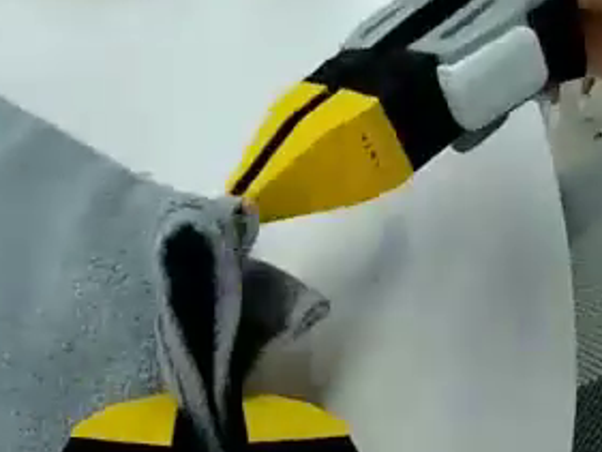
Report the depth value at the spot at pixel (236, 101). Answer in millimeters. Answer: 275 millimeters
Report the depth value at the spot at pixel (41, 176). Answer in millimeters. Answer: 191 millimeters
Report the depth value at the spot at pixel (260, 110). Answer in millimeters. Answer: 273 millimeters
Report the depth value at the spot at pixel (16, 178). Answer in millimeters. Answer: 187 millimeters
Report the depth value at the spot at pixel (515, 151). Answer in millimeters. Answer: 299 millimeters
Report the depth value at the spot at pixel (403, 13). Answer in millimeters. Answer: 154 millimeters
